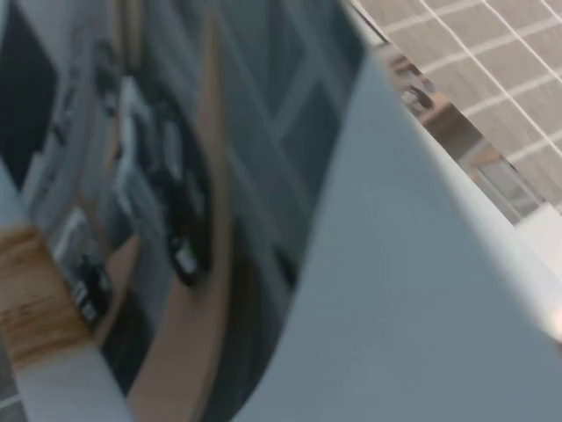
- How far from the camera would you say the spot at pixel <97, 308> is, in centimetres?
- 23.7 centimetres
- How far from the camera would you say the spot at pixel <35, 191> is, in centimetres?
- 24.4 centimetres
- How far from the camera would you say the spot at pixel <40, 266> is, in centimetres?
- 23.6 centimetres
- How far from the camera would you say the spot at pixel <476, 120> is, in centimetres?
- 40.0 centimetres
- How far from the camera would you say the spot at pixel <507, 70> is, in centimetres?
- 44.1 centimetres
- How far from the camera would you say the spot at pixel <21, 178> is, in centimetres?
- 24.9 centimetres
